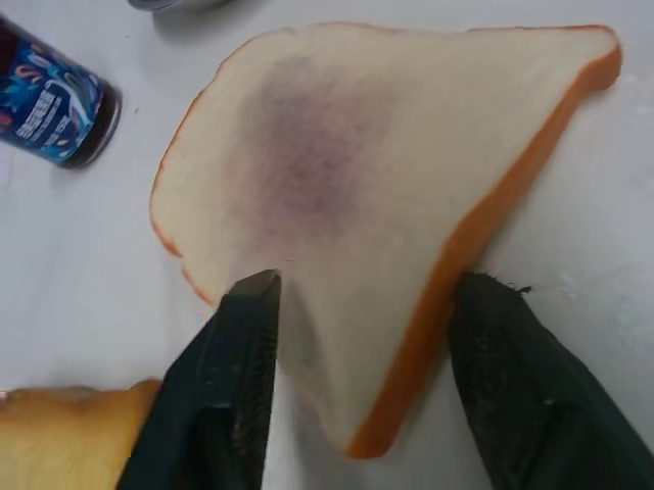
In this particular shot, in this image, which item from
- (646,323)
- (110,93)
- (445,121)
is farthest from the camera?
(110,93)

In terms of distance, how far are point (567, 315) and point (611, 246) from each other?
1.8cm

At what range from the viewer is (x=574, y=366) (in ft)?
0.233

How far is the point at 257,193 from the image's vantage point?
0.424 ft

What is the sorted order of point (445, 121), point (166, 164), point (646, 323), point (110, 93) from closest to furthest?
point (646, 323), point (445, 121), point (166, 164), point (110, 93)

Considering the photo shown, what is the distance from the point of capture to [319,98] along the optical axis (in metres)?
0.127

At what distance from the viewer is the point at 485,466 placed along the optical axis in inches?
3.03

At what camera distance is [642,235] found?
0.082 metres

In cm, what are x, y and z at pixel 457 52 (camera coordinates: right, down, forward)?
(3.5, -5.3, 10.7)

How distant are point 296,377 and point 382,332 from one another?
2.7cm

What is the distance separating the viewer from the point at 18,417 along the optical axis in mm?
154

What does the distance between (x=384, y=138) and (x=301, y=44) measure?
5.8cm

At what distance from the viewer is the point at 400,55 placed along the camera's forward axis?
11.6 centimetres

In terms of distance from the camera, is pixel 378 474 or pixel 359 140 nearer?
pixel 378 474

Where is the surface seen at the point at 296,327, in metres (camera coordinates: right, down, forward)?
(-0.007, 0.020, 0.104)

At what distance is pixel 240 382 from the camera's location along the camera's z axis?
63 mm

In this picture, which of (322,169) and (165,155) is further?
(165,155)

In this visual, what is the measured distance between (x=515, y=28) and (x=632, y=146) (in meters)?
0.044

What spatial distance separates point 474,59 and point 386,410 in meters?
0.089

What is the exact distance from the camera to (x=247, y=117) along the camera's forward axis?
144 mm

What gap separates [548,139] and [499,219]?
22 mm

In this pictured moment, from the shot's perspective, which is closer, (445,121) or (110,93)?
(445,121)

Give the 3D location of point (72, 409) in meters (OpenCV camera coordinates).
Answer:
(-0.088, 0.055, 0.139)
